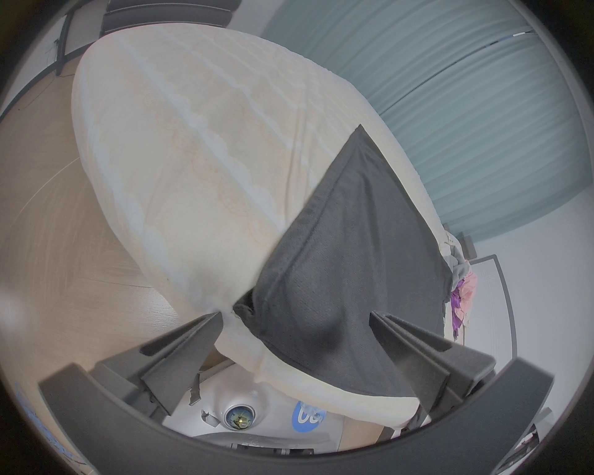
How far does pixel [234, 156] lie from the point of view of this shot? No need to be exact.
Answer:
11 cm
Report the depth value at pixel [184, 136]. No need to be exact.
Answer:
9 cm
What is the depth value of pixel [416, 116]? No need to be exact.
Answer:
97 cm
